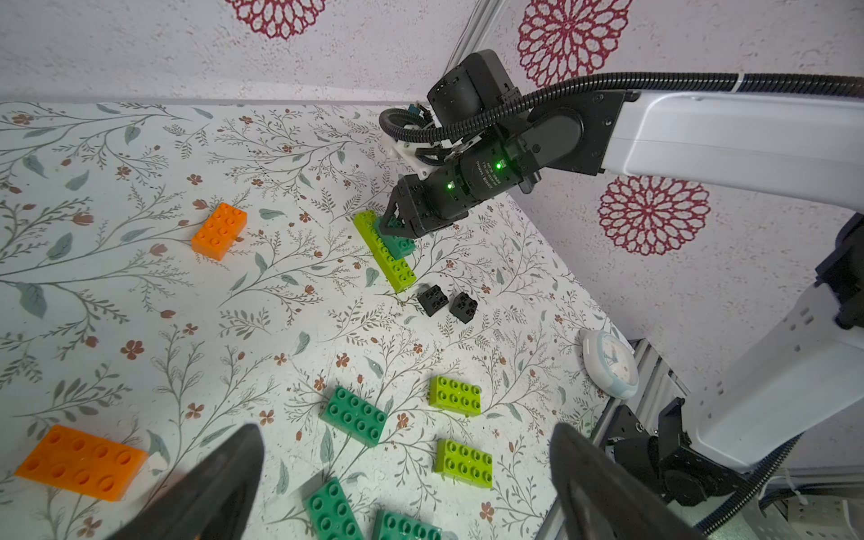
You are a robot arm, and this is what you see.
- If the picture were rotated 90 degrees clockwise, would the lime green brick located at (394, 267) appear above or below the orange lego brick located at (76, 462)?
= below
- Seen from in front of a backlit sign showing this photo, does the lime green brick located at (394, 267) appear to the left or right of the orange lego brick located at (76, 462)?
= right
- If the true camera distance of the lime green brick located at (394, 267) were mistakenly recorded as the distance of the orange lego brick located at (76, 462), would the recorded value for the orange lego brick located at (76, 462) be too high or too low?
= too high
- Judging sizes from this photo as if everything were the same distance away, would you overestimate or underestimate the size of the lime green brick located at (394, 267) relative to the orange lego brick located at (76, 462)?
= underestimate
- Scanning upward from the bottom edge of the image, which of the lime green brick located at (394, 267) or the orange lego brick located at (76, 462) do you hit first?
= the orange lego brick
